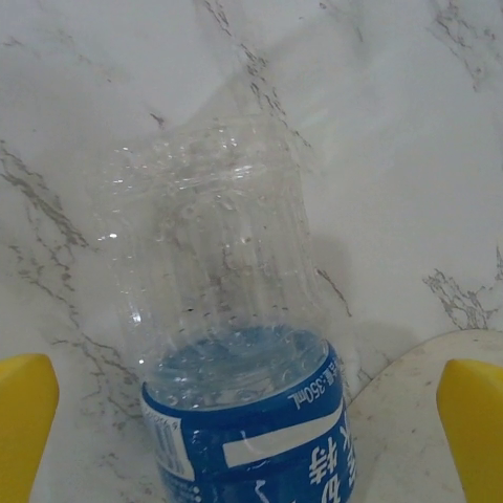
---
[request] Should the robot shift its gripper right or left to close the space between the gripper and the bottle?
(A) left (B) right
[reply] (A) left
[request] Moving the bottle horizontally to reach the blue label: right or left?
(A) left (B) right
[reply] (B) right
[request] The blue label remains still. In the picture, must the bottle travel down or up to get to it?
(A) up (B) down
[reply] (B) down
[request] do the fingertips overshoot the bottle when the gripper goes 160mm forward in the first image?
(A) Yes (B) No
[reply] (A) Yes
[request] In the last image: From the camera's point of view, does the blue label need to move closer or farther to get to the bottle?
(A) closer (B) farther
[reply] (B) farther
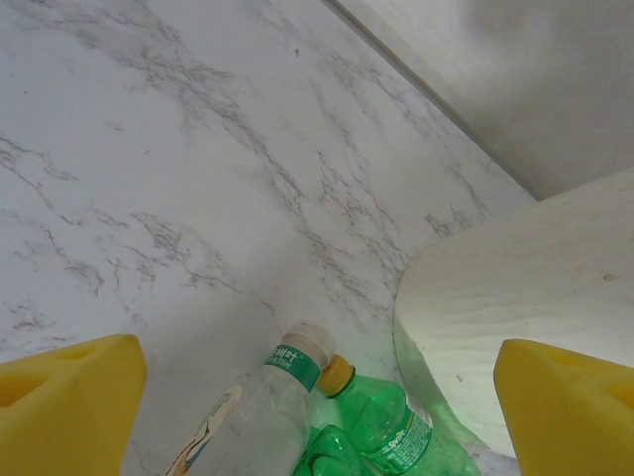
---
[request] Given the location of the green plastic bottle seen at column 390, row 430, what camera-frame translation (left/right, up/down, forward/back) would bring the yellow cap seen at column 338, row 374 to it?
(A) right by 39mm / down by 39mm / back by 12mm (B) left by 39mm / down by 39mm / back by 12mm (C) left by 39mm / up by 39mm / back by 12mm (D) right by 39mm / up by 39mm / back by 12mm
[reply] (A) right by 39mm / down by 39mm / back by 12mm
